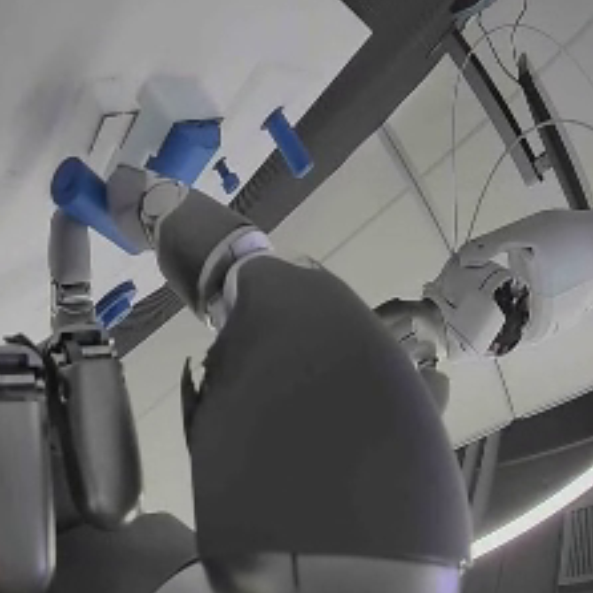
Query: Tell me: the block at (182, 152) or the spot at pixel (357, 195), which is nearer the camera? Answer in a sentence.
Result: Between the block at (182, 152) and the spot at pixel (357, 195), the one more in the foreground is the block at (182, 152).
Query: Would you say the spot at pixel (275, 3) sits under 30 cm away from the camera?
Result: yes
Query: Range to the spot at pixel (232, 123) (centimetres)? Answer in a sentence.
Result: In this image, the depth of the spot at pixel (232, 123) is roughly 22.6 cm.
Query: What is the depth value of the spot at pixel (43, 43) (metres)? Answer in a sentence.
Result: In camera coordinates, the spot at pixel (43, 43) has a depth of 0.078 m.
